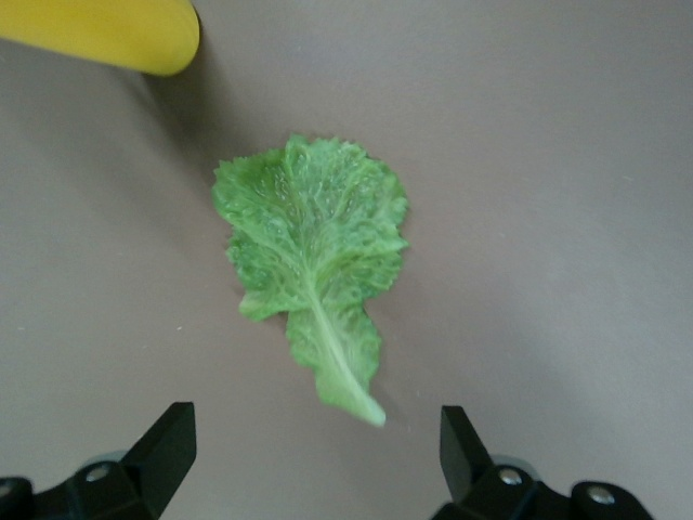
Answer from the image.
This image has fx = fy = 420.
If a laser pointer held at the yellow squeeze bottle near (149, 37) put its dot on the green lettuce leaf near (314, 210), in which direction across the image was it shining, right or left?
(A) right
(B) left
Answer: A
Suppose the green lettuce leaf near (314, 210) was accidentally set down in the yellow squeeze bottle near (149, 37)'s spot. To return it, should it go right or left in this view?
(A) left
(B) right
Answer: B
